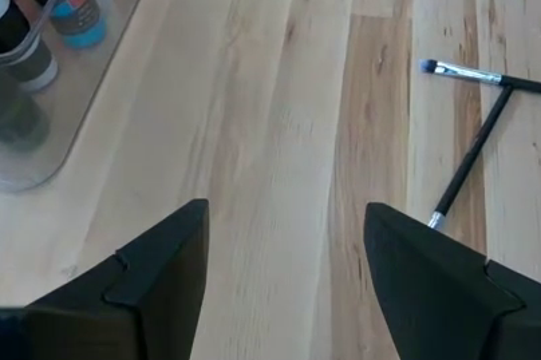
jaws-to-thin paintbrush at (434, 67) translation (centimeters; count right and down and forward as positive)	(+11.0, -1.1, +19.2)
